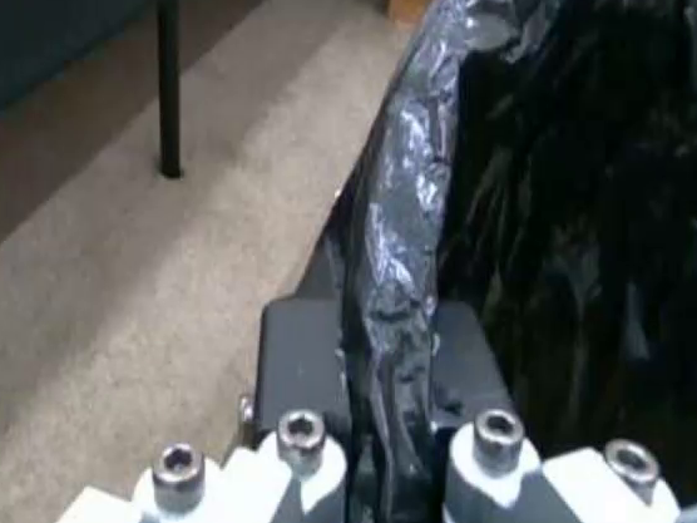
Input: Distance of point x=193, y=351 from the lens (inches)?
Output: 22.7 inches
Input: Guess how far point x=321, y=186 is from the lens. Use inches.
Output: 31.8 inches
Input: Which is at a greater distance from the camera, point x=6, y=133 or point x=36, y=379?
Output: Point x=6, y=133
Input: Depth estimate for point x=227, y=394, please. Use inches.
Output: 21.8 inches
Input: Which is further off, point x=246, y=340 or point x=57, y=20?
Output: Point x=246, y=340
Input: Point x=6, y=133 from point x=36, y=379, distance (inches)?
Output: 13.7 inches
